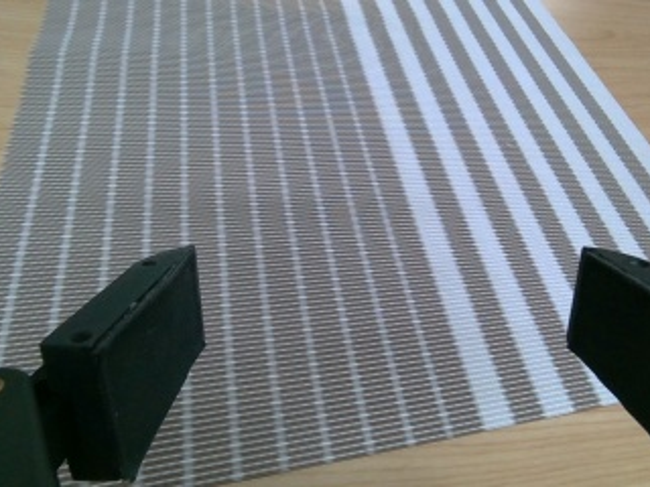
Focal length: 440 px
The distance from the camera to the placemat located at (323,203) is 17.6 cm.
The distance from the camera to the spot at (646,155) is 22.4 cm.
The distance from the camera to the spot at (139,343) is 7.1 cm.
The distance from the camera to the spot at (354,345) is 14.5 cm.
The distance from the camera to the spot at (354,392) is 13.7 cm.
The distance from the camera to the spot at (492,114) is 22.2 cm.
